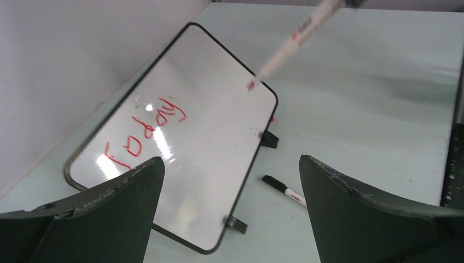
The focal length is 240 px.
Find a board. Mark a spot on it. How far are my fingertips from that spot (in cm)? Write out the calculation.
Where the fingertips would meet: at (231, 162), depth ≈ 14.9 cm
Board: at (189, 118), depth ≈ 33.8 cm
Ahead = object depth − fingertip depth = 33.8 − 14.9 = 18.9 cm
Right of the fingertips ≈ -6.2 cm
Down from the fingertips ≈ -3.9 cm
Total distance = √(ahead² + right² + down²) = √(18.9² + (-6.2)² + (-3.9)²) = 20.3 cm
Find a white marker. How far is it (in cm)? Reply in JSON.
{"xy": [324, 15], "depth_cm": 13.5}
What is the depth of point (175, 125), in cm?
32.4
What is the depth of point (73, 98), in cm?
56.4
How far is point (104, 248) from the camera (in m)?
0.082
